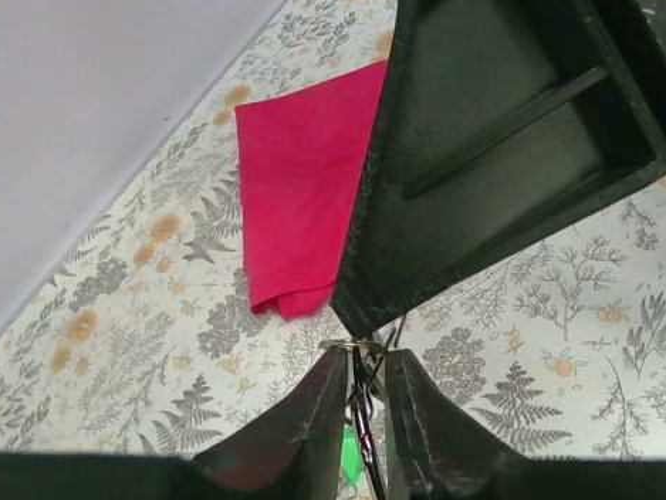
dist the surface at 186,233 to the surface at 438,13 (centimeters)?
About 57.6 centimeters.
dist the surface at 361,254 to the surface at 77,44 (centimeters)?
About 68.2 centimeters.
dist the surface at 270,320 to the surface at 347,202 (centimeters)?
About 13.9 centimeters.
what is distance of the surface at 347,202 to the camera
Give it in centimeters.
About 55.7 centimeters.
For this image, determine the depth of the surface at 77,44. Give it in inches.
About 27.1 inches.
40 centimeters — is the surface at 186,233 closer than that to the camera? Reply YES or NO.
NO.
